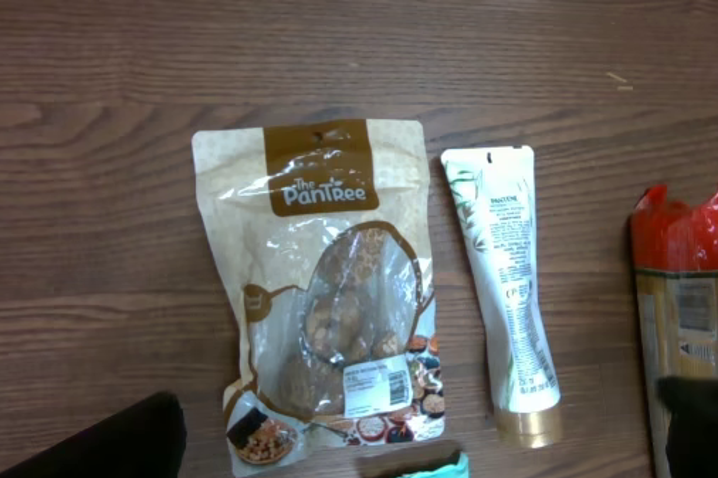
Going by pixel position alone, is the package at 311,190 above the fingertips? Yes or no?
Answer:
Yes.
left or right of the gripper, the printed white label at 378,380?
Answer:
Left.
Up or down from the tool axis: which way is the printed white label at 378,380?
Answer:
Down.
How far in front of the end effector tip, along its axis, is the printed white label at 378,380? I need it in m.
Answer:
0.17 m.
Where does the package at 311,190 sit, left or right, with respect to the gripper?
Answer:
Left.
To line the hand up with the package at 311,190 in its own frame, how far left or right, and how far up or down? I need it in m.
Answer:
Left 0.07 m, down 0.02 m.
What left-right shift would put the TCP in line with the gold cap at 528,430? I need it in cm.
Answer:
Right 7 cm.
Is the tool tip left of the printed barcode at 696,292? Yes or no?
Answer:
Yes.
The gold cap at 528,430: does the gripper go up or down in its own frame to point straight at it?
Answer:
Down.
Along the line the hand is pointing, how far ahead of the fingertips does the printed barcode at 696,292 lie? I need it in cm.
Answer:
20 cm.
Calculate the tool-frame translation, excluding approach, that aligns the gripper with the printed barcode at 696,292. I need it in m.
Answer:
Right 0.19 m, down 0.09 m.
